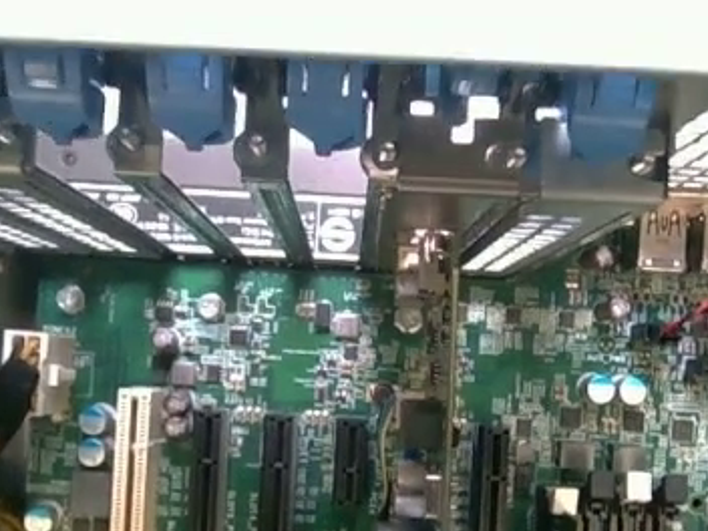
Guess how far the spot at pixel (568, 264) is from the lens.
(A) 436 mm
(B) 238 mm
(B) 238 mm
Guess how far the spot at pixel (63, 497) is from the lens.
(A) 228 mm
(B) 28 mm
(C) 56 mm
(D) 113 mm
(A) 228 mm
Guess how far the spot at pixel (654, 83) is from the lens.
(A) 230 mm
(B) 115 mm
(B) 115 mm
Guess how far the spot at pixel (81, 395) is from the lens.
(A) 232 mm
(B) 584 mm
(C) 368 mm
(A) 232 mm
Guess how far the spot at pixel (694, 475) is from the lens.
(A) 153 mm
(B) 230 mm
(B) 230 mm
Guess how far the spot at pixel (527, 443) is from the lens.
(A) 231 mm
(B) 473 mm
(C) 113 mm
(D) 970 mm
(A) 231 mm
